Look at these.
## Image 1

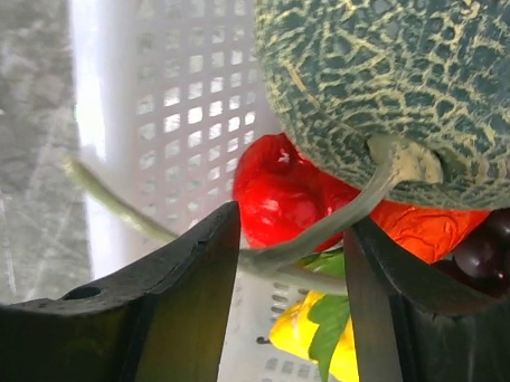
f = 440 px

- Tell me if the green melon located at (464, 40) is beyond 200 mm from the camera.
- no
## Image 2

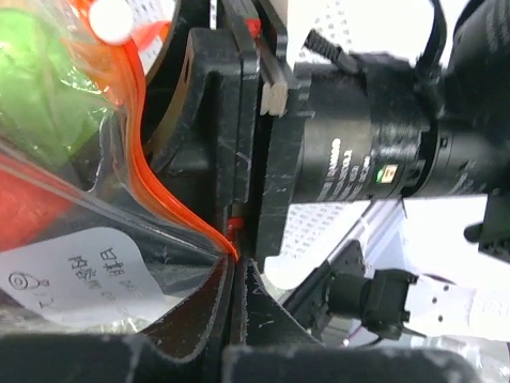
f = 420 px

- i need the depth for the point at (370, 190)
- 162 mm
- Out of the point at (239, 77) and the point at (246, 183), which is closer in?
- the point at (239, 77)
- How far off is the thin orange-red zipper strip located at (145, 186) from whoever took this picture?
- 137 mm
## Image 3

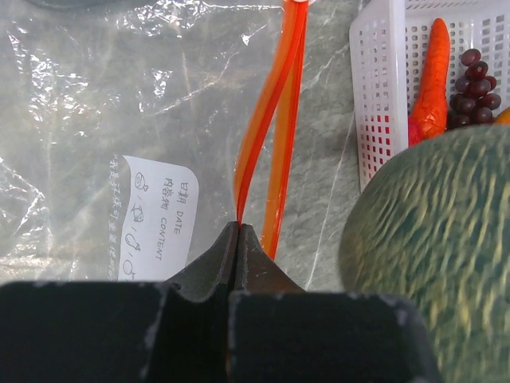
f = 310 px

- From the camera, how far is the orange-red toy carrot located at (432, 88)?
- 346 mm
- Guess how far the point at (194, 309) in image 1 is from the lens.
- 97 mm
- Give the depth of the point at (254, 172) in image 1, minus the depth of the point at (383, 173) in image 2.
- 28 mm
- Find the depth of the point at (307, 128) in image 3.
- 342 mm
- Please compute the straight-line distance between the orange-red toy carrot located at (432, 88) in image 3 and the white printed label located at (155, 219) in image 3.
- 330 mm
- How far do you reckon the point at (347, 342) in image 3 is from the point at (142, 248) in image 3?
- 298 mm
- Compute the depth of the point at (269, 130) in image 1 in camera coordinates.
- 232 mm
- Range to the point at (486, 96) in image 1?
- 93 mm
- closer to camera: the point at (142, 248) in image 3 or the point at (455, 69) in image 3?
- the point at (142, 248) in image 3
